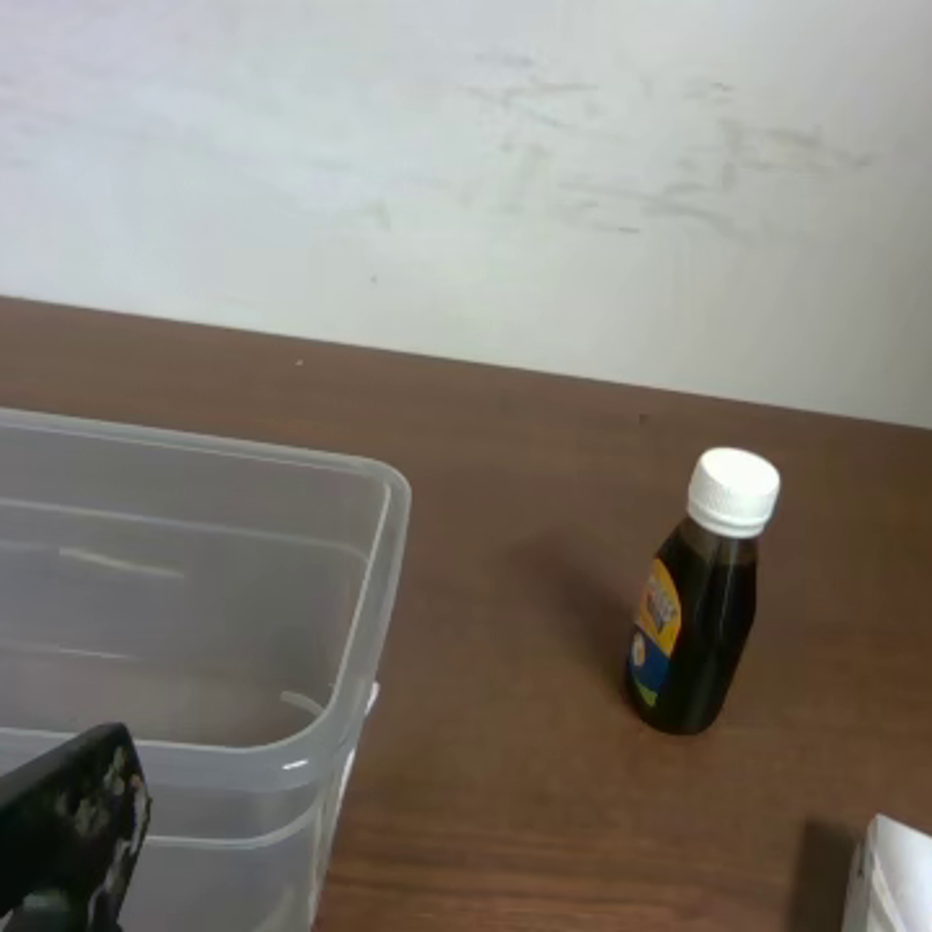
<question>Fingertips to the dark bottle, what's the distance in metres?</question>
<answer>0.220 metres</answer>
